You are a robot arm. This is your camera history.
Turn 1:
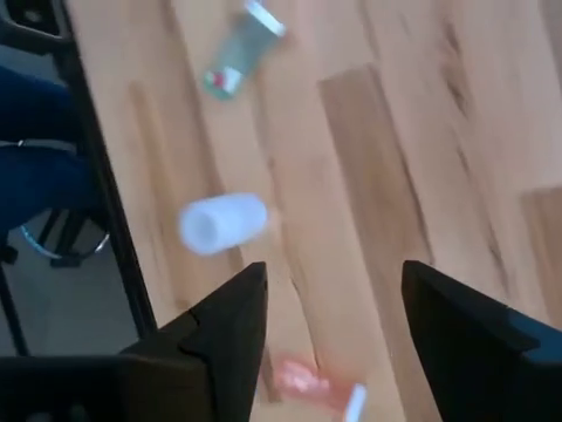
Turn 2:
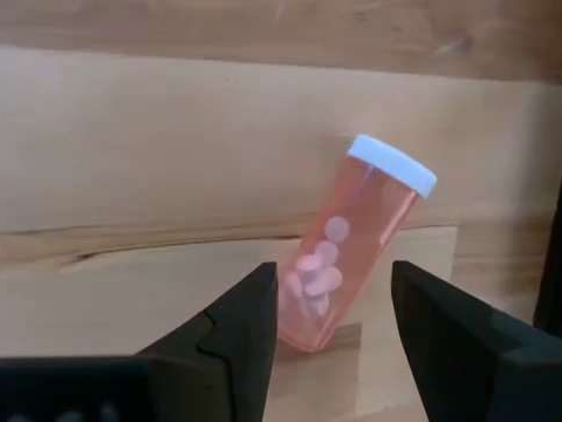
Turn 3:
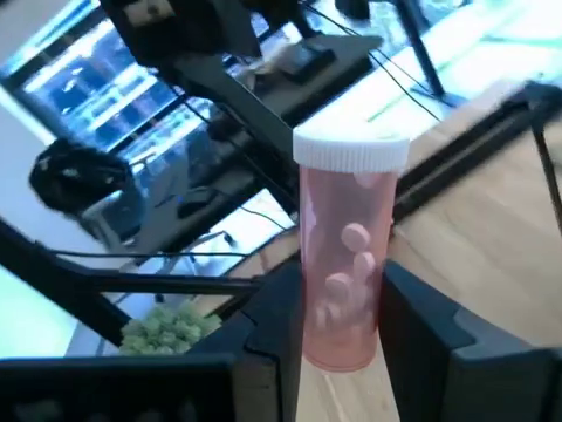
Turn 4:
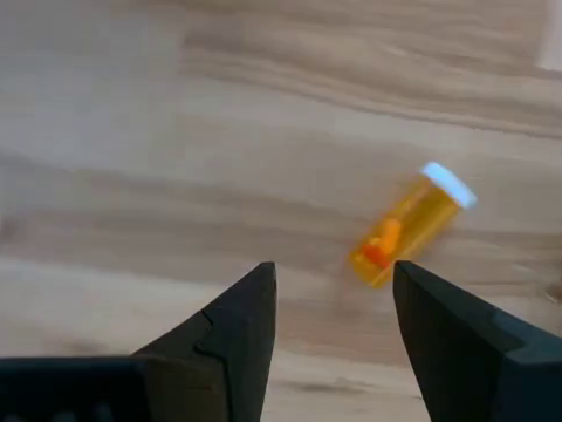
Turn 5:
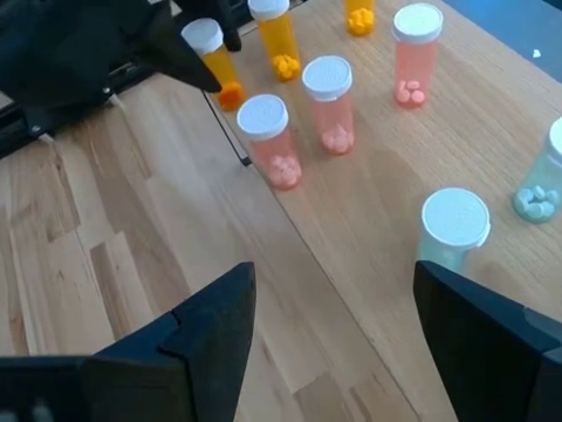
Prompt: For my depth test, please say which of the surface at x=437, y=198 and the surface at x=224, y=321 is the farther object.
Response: The surface at x=437, y=198, by depth.

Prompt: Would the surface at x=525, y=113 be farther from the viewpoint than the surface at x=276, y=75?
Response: No

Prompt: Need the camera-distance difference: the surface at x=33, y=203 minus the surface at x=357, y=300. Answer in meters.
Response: Around 0.293 metres, I think.

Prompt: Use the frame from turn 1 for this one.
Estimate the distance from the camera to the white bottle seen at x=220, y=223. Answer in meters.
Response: 0.216 metres.

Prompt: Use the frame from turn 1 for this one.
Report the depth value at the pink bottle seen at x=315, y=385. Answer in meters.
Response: 0.276 metres from the camera.

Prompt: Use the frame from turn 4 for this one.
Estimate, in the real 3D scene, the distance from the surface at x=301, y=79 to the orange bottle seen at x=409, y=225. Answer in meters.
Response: Around 0.090 metres, point to point.

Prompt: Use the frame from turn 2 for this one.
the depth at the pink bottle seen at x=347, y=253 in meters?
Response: Looks like 0.120 metres.

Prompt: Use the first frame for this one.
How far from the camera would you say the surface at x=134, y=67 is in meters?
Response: 0.296 metres from the camera.

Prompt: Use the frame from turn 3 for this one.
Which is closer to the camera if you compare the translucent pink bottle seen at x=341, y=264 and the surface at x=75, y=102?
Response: The nearer one is the translucent pink bottle seen at x=341, y=264.

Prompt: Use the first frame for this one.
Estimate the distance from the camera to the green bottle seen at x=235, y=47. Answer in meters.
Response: I'd say 0.254 metres.

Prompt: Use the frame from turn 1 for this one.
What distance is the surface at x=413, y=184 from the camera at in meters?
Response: 0.233 metres or so.

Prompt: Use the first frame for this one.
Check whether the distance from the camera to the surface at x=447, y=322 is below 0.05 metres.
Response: No

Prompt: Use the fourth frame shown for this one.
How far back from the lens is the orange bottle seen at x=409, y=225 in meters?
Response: About 0.190 metres from the camera.

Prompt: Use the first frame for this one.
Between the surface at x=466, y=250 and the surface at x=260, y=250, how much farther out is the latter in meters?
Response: About 0.050 metres further away.

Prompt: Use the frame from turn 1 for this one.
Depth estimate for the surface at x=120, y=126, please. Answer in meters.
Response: 0.308 metres from the camera.

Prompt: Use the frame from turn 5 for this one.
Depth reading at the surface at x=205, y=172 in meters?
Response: 0.457 metres or so.

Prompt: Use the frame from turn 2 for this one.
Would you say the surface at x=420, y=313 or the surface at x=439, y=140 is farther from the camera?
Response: The farther one is the surface at x=439, y=140.

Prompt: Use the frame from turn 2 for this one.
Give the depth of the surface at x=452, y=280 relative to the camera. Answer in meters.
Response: I'd estimate 0.151 metres.

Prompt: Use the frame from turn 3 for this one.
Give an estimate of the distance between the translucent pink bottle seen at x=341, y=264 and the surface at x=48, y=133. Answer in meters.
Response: I'd say 3.611 metres.

